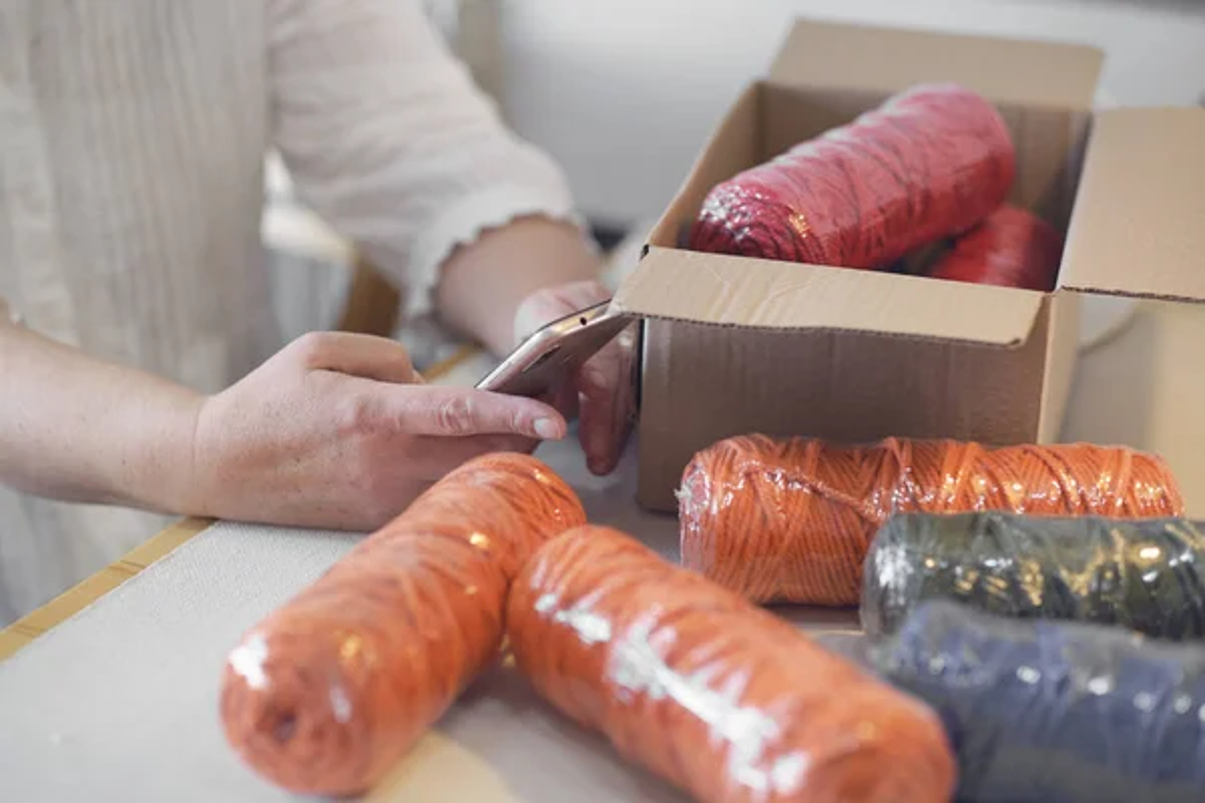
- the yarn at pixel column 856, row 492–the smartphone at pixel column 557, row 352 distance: 16.2 centimetres
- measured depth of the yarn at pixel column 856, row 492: 89.7 centimetres
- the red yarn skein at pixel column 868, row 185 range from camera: 102.7 centimetres
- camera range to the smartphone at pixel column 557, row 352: 96.0 centimetres
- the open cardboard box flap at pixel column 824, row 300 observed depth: 86.8 centimetres
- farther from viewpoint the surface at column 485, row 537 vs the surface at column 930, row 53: The surface at column 930, row 53
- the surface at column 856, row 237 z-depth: 101.7 centimetres
